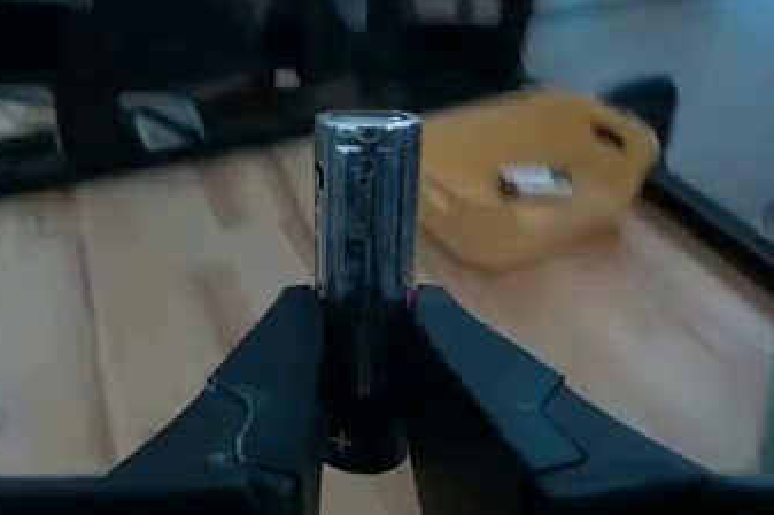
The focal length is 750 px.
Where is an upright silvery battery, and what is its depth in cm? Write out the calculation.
Pixel: (364, 272)
Edge pixels: (318, 291), (409, 291)
Apparent size = 409 - 318 = 91 px
Real size: about 1.2 cm
Depth = focal length * real size / apparent size = 750 * 1.2 / 91 = 9.9 cm
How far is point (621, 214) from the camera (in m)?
0.499
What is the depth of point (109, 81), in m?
0.203
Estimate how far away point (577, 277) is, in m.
0.464
